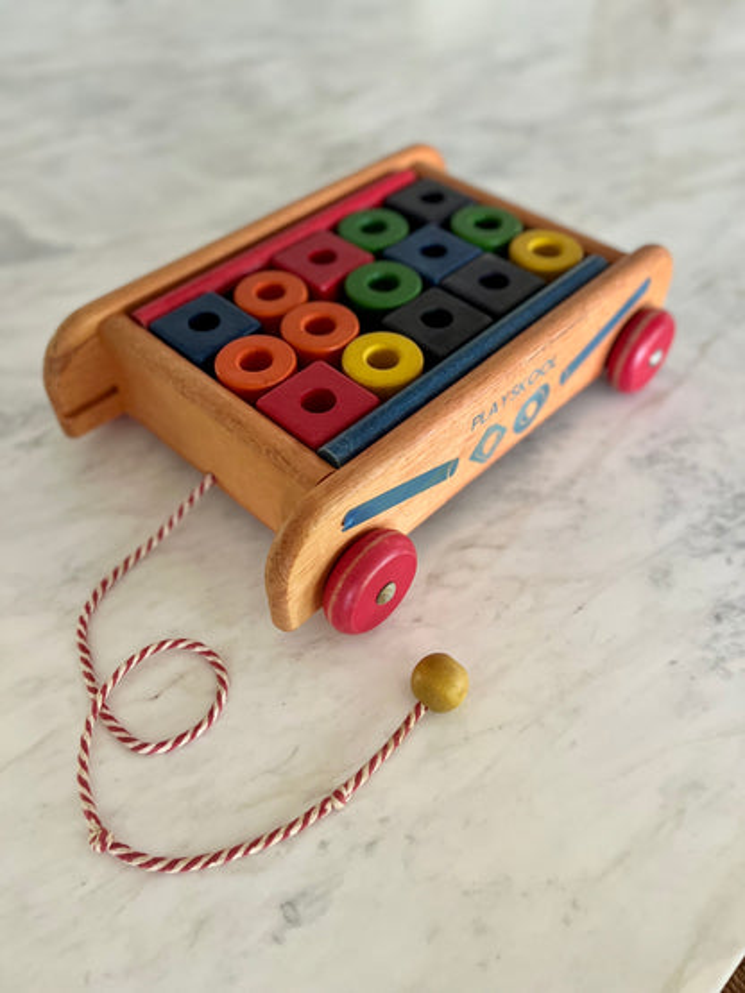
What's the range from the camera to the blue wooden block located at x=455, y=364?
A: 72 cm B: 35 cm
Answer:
A
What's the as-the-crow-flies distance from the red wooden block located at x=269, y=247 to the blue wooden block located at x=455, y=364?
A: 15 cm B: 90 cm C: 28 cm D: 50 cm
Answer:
A
